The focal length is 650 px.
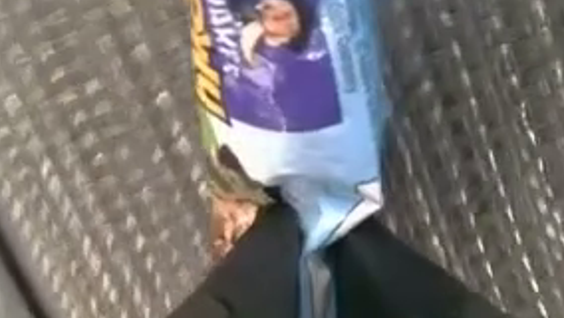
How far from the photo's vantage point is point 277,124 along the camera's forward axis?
0.304 feet

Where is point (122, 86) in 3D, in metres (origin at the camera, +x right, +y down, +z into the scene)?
(-0.033, -0.015, 0.132)

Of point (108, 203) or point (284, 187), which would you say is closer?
point (284, 187)

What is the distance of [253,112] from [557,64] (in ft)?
0.17

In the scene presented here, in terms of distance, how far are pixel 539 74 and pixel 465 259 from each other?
0.04m

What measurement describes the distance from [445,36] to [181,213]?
6.7 cm

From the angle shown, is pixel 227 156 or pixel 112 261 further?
pixel 112 261

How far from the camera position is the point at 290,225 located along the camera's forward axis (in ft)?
0.30

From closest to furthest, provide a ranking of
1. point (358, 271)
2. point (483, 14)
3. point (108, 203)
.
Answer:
point (358, 271) < point (483, 14) < point (108, 203)

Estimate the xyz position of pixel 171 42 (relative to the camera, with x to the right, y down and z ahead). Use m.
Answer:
(-0.022, -0.023, 0.125)

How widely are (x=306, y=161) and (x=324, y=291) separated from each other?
0.02 m

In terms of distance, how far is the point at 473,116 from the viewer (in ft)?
0.37

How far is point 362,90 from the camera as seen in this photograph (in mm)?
93

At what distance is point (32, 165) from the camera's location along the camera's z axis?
148 millimetres

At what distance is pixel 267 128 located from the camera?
0.09m

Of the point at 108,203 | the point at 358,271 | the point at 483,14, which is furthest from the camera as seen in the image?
the point at 108,203

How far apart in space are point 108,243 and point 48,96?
0.121 feet

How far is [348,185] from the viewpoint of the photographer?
0.10m

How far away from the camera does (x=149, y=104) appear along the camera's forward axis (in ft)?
0.43

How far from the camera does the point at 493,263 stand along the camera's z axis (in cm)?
12.2

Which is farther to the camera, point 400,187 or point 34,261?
point 34,261

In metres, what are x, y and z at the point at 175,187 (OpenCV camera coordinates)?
(-0.023, 0.006, 0.138)

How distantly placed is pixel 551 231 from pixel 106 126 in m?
0.09
